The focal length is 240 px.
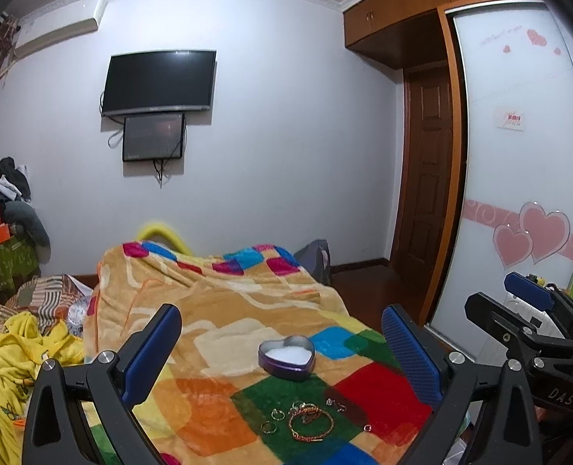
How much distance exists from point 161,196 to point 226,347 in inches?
49.95

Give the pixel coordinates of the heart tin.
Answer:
(287, 356)

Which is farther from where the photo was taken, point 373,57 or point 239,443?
point 373,57

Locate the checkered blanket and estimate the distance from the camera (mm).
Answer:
(219, 318), 484 mm

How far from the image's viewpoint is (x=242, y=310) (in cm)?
52.1

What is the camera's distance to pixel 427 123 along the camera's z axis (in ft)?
5.493

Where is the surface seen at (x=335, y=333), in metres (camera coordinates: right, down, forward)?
(0.106, 0.215, 0.475)

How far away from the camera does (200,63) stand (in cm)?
116.9

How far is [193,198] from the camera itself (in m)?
1.475

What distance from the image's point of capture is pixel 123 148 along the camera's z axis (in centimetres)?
113.9

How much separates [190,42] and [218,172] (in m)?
0.980

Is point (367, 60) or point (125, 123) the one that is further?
point (367, 60)

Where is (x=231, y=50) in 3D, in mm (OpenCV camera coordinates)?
(-367, -1256, 1274)

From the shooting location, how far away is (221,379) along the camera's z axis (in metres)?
0.325

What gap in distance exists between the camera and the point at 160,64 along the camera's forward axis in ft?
3.501

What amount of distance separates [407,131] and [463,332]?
1760 millimetres

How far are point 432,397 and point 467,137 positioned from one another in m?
1.324

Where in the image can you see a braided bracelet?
[311,423]

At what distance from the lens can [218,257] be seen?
997mm

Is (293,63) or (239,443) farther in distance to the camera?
(293,63)
